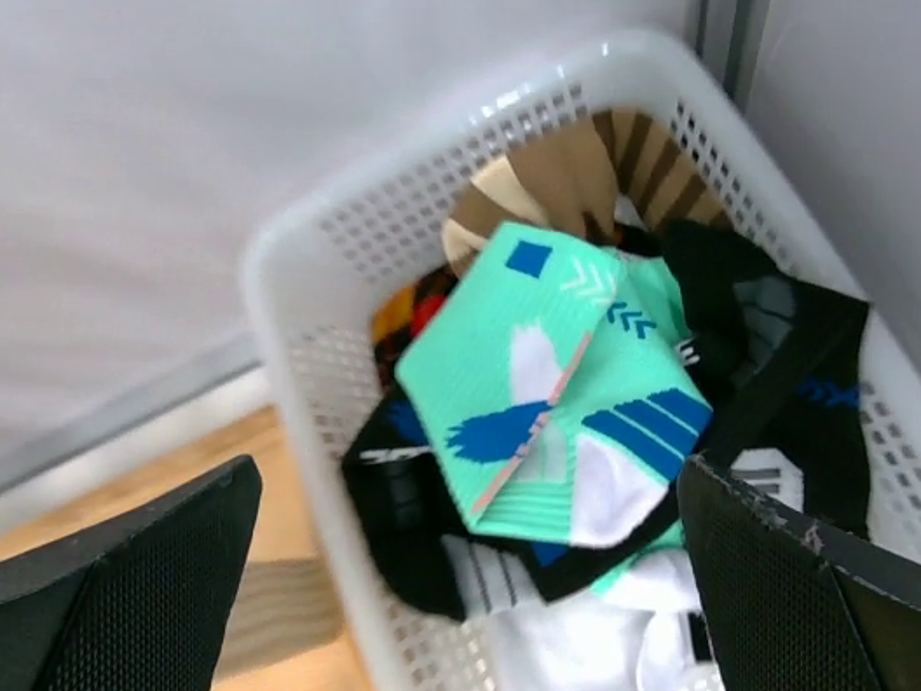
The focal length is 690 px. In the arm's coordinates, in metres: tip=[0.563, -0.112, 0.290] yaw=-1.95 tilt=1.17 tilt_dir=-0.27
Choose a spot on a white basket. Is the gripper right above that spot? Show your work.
White basket: pixel (361, 239)
Where the gripper would land: (564, 526)
Offset right in the picture ~ -0.114 m
Offset up in the picture ~ 0.165 m
Picture right, in the arm's axes = (cos(yaw), sin(yaw)) = (cos(-1.95), sin(-1.95)) = (-0.370, -0.929)
Picture up, in the arm's axes = (-sin(yaw), cos(yaw)) = (0.929, -0.370)
Move = offset right * picture right + offset up * picture up = -0.114 * (-0.370, -0.929) + 0.165 * (0.929, -0.370) = (0.195, 0.045) m
Goal = tip + move = (0.563, -0.112) + (0.195, 0.045) = (0.758, -0.067) m
Distance to move = sqrt(0.195**2 + 0.045**2) = 0.200 m
Lined up (within 0.02 m)? 0.200 >= 0.02, so no
